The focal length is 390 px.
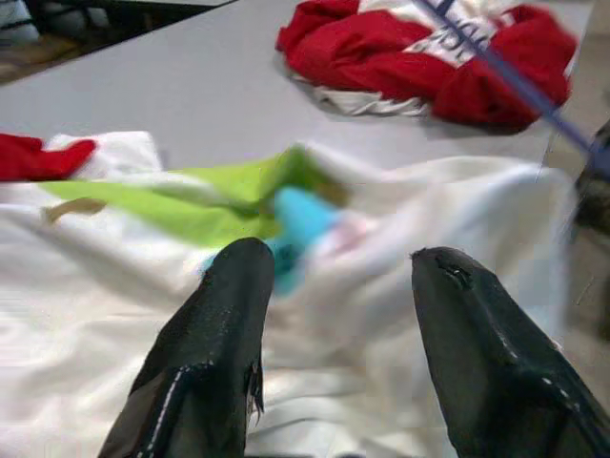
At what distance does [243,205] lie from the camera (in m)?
0.235

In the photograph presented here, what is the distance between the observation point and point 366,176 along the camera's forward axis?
197 mm

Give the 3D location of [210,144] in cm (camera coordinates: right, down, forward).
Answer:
(-10.1, -8.9, 40.3)

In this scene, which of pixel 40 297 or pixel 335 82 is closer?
pixel 40 297

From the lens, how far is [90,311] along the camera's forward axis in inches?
7.75

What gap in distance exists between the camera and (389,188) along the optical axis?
0.596ft

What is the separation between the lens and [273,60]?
0.575 m

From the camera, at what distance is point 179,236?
234 mm

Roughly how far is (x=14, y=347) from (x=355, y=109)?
36.3cm

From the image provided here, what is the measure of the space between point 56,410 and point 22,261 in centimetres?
8.3

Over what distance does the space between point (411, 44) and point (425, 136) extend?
0.565ft

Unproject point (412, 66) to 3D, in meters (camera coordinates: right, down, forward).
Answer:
(0.112, -0.174, 0.412)

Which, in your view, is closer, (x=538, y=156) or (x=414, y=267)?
(x=414, y=267)

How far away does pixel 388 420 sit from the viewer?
0.621ft

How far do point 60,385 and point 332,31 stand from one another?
465mm

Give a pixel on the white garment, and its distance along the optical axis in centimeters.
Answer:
[115, 316], 19.4 centimeters

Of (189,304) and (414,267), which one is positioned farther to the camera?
(414,267)

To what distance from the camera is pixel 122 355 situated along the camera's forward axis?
0.180 metres
